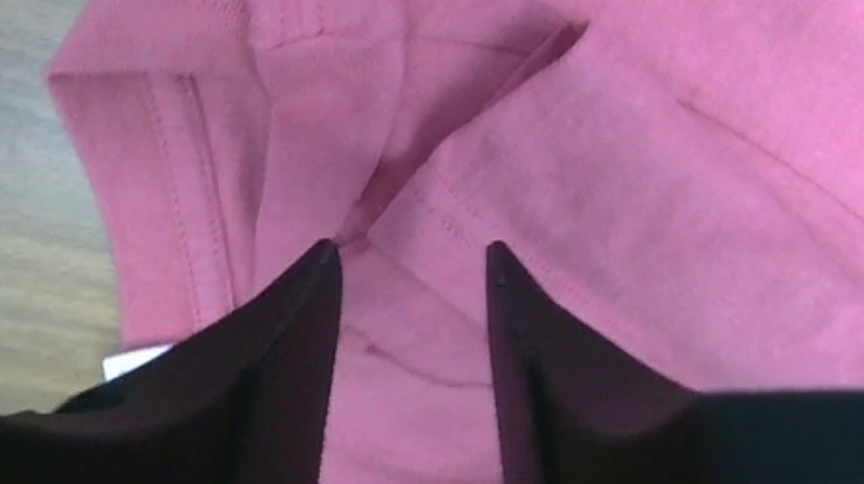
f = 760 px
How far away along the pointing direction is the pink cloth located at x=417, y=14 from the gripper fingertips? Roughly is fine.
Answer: Approximately 6cm
